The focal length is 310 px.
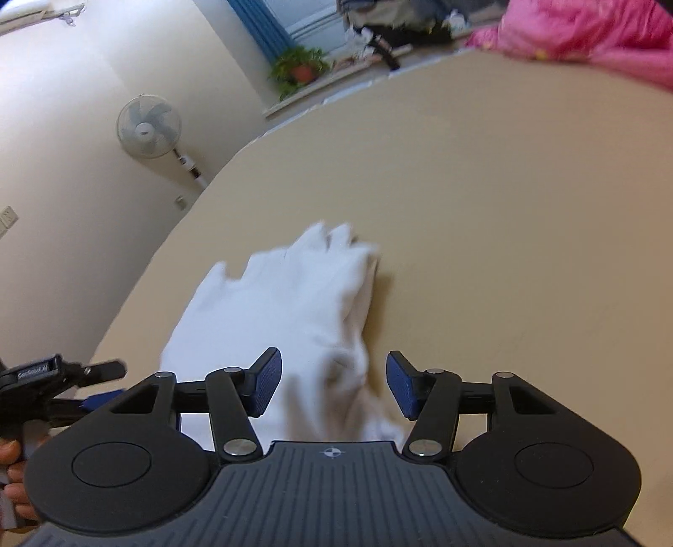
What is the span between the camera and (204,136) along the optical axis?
1.77m

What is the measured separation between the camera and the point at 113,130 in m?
1.42

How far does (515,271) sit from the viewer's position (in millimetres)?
241

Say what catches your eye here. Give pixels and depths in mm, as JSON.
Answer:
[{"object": "standing fan", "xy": [149, 126], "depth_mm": 1415}, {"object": "potted plant", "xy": [301, 70], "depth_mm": 1748}]

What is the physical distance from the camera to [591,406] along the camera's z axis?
0.14 meters

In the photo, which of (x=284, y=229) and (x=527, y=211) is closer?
(x=527, y=211)

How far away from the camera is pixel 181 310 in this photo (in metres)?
0.49

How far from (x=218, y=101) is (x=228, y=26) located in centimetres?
58.7

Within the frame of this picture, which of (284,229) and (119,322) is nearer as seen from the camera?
(284,229)

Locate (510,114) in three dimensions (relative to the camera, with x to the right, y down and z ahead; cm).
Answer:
(30.8, -29.6, 43.7)

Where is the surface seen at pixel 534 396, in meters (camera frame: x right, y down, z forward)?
(0.057, 0.033, 0.073)

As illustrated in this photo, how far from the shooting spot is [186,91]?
1555 millimetres

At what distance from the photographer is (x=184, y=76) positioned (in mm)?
1490

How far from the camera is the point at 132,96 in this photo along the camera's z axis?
152.0cm

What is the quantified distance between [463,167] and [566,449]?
1.346 feet

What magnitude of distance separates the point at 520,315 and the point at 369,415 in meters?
0.14

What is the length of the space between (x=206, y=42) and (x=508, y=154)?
189.0 cm

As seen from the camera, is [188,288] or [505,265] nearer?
[505,265]
